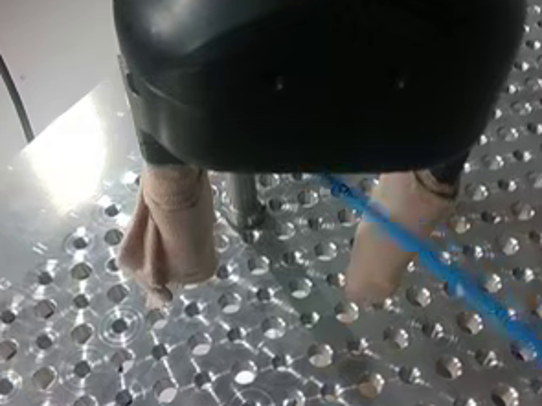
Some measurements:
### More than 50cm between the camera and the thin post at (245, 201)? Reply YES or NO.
NO.

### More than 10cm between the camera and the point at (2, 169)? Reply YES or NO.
YES.

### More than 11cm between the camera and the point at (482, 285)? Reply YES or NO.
YES.

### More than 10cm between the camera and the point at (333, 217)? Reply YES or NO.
YES.

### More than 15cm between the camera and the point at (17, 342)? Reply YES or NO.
YES.

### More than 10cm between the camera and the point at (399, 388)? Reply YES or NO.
YES.

